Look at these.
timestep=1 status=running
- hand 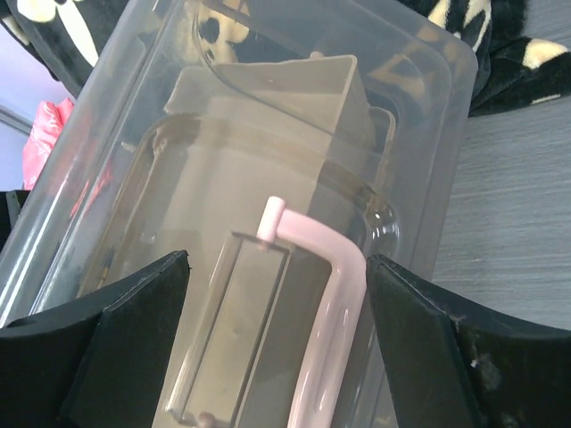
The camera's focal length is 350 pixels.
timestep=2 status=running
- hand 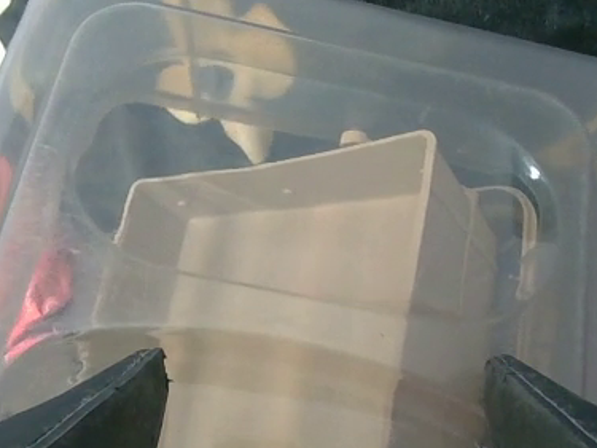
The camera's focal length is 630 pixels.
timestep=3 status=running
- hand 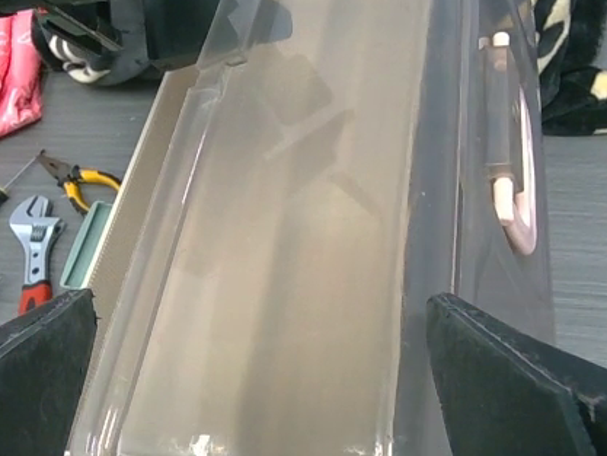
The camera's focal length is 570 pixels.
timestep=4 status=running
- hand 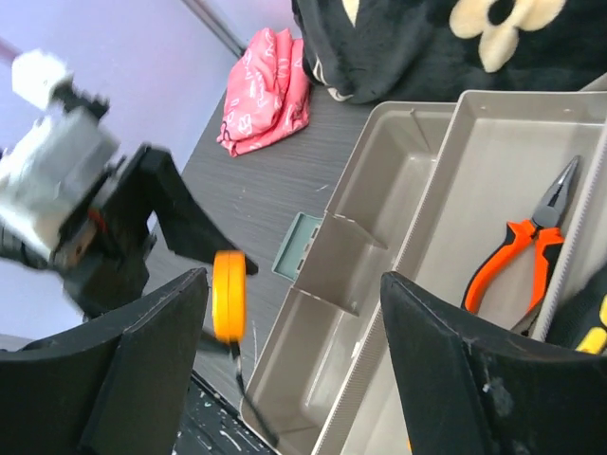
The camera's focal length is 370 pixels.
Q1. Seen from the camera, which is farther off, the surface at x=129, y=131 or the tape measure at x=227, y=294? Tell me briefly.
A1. It's the surface at x=129, y=131.

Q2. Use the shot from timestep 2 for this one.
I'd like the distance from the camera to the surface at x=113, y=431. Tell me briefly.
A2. 11.3 centimeters from the camera.

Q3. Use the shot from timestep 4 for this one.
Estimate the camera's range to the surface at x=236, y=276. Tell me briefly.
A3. Maybe 24.3 centimeters.

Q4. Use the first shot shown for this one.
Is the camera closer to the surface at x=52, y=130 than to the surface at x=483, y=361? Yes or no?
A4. no

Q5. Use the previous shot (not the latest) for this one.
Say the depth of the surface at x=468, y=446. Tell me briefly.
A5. 12.0 centimeters from the camera.

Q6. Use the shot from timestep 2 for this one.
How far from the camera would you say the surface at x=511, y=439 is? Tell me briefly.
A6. I'd estimate 12.1 centimeters.

